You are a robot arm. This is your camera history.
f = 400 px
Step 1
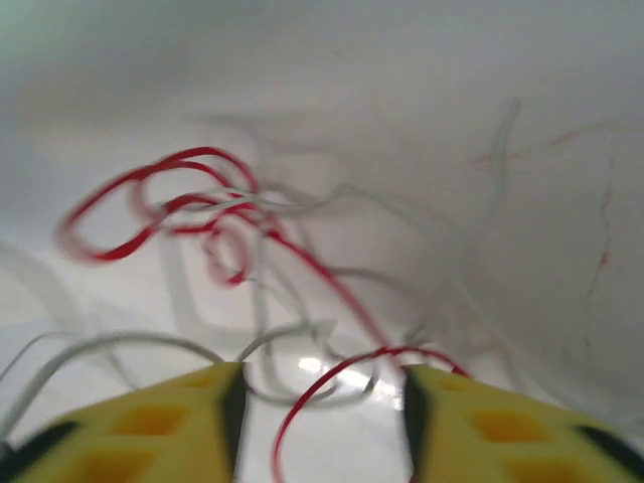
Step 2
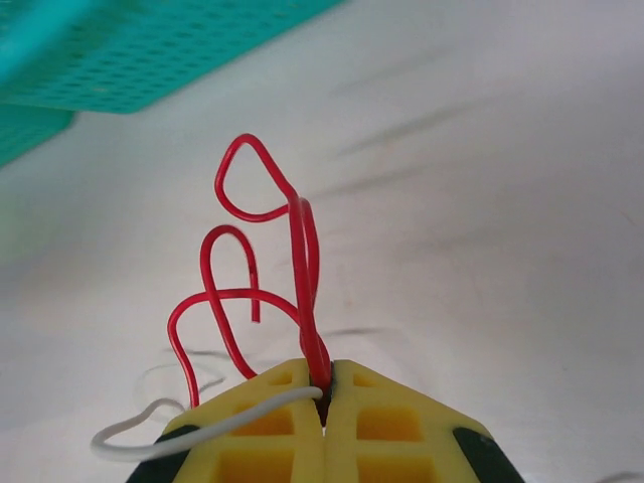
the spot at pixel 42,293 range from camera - 0.33 m.
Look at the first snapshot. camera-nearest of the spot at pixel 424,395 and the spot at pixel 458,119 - The spot at pixel 424,395.
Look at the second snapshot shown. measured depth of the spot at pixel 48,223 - 0.34 m.
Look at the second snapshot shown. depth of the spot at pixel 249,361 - 0.21 m.
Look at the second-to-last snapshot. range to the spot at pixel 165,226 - 0.19 m.
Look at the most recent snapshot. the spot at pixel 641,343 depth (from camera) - 0.13 m.
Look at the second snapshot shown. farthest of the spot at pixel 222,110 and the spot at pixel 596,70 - The spot at pixel 222,110.
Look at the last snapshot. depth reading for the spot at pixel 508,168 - 0.15 m.
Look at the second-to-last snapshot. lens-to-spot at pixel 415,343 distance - 0.13 m.
